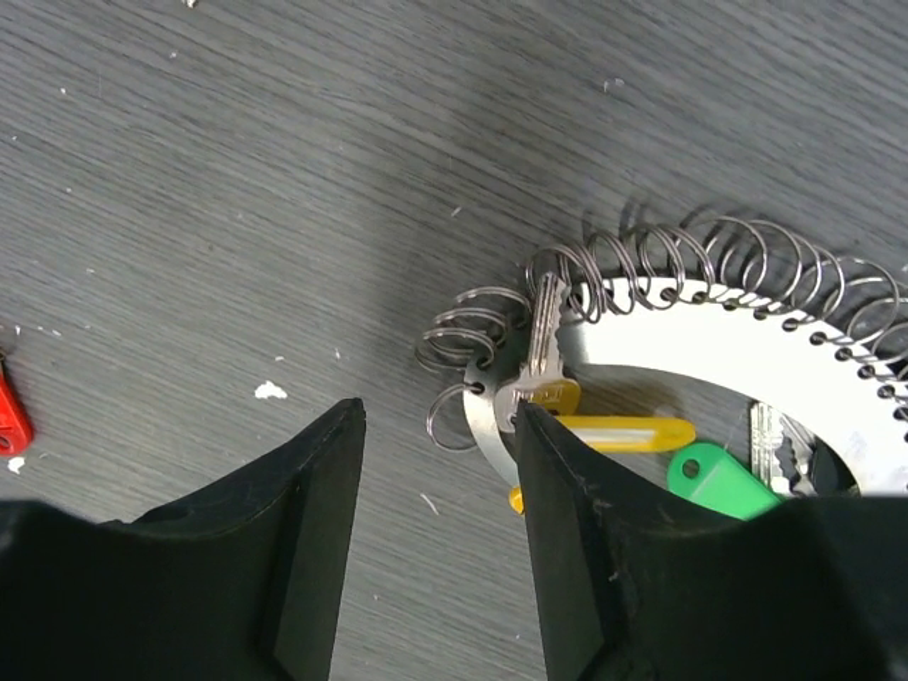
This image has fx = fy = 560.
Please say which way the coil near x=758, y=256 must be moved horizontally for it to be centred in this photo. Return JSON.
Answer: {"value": "left"}
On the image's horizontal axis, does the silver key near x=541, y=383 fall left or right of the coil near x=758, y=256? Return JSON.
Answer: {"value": "left"}
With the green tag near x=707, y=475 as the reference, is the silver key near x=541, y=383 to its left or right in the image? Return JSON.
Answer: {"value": "left"}
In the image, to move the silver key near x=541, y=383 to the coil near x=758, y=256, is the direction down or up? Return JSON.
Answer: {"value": "up"}
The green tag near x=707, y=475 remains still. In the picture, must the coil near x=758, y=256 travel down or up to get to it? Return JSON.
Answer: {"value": "down"}
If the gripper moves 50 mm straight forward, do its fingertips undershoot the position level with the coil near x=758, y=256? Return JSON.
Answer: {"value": false}
